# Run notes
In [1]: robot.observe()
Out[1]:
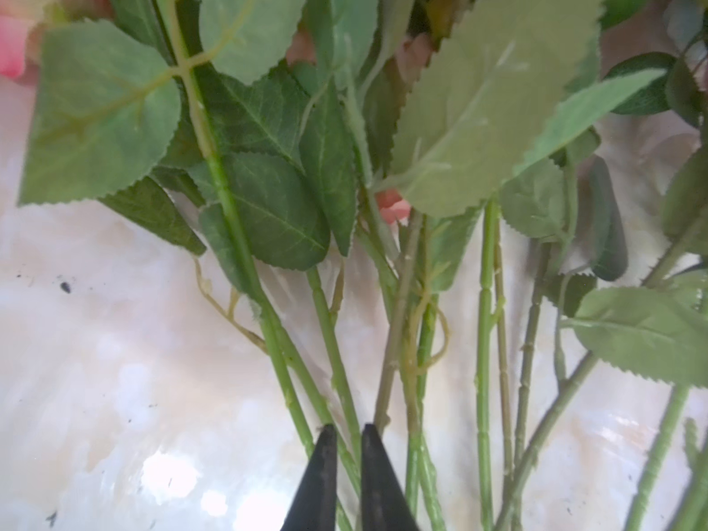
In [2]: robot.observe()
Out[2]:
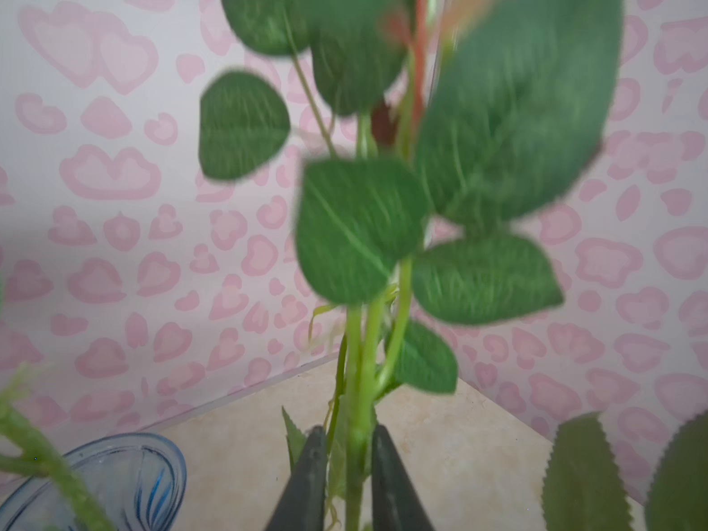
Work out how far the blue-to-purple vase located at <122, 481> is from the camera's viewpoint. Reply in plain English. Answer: Somewhere near 20.5 centimeters.
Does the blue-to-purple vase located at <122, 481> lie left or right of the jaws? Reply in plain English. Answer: Left, I think.
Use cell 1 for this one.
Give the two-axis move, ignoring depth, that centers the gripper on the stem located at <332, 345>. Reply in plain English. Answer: Adjust 0.7 centimeters to the left and 0.1 centimeters up.
